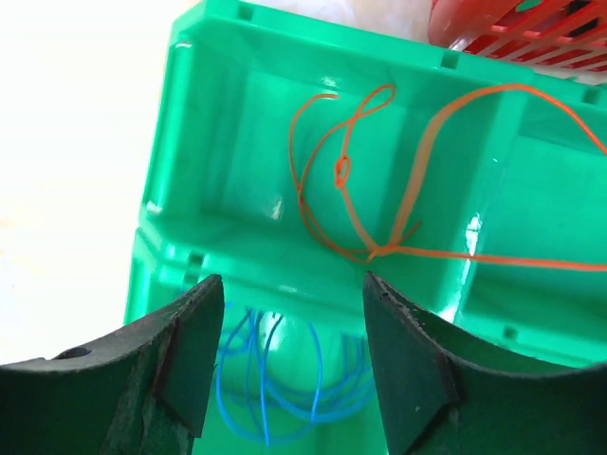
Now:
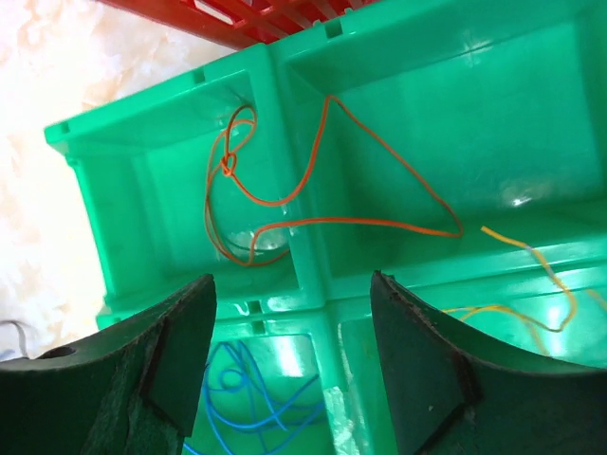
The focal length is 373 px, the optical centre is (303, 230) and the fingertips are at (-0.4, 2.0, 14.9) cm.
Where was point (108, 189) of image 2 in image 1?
[201, 91]
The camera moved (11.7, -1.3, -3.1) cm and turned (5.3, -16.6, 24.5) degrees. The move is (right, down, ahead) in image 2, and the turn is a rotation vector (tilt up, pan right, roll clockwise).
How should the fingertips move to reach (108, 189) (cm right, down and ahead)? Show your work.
In image 1: (201, 91)
Lens distortion: small
Without the rotation = (201, 91) rotated by (-5.3, 16.6, -24.5) degrees = (272, 163)
Disparity in x = 272 - 108 = 164 px
Pixels from centre = 272 - 303 = -31 px
Depth = (focal length * move right - pixels from centre * move ahead) / disparity = (373 * 11.7 - (-31) * (-3.1)) / 164 = (4364.1 - 96.1) / 164 = 4268 / 164 = 26.0 cm
Right of the camera = (x - centre x) * depth / focal length = (108 - 303) * 26.0 / 373 = -13.6 cm
Down from the camera = (y - centre y) * depth / focal length = (189 - 230) * 26.0 / 373 = -2.9 cm
From the fingertips = (right, down, depth) - fingertips = (-13.6, -2.9, 26.0) - (-0.4, 2.0, 14.9) = (-13.2, -4.9, 11.1) cm
Between the fingers? no
